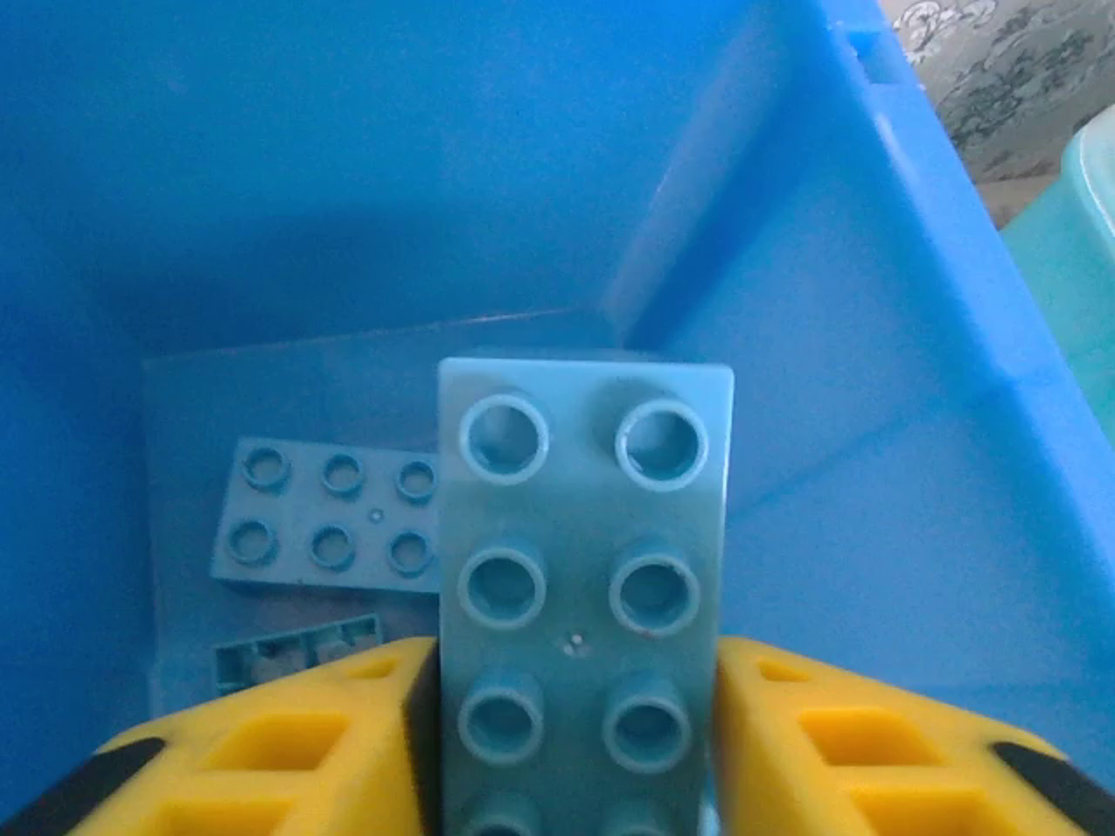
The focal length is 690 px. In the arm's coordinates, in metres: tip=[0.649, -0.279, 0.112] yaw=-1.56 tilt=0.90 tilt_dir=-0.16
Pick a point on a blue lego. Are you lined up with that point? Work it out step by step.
Blue lego: at (584, 558)
Spot straight below the gripper: (575, 676)
Gap right in the picture ≈ -0.003 m
Gap up in the picture ≈ 0.010 m
Picture right, in the arm's axes = (cos(yaw), sin(yaw)) = (cos(-1.56), sin(-1.56)) = (0.011, -1.000)
Picture up, in the arm's axes = (-sin(yaw), cos(yaw)) = (1.000, 0.011)
Move = gap right × picture right + gap up × picture up = -0.003 × (0.011, -1.000) + 0.010 × (1.000, 0.011) = (0.010, 0.003) m
Target = tip + move = (0.649, -0.279) + (0.010, 0.003) = (0.659, -0.276) m
Distance to move = √(0.010² + 0.003²) = 0.010 m
Lined up (within 0.02 m)? 0.010 < 0.02, so yes
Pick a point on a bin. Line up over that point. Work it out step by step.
Bin: at (906, 349)
Spot straight below the gripper: (575, 676)
Gap right in the picture ≈ 0.045 m
Gap up in the picture ≈ 0.044 m
Picture right, in the arm's axes = (cos(yaw), sin(yaw)) = (cos(-1.56), sin(-1.56)) = (0.011, -1.000)
Picture up, in the arm's axes = (-sin(yaw), cos(yaw)) = (1.000, 0.011)
Move = gap right × picture right + gap up × picture up = 0.045 × (0.011, -1.000) + 0.044 × (1.000, 0.011) = (0.044, -0.045) m
Target = tip + move = (0.649, -0.279) + (0.044, -0.045) = (0.693, -0.324) m
Distance to move = √(0.044² + (-0.045)²) = 0.063 m
Already lined up (within 0.02 m)? 0.063 ≥ 0.02, so no
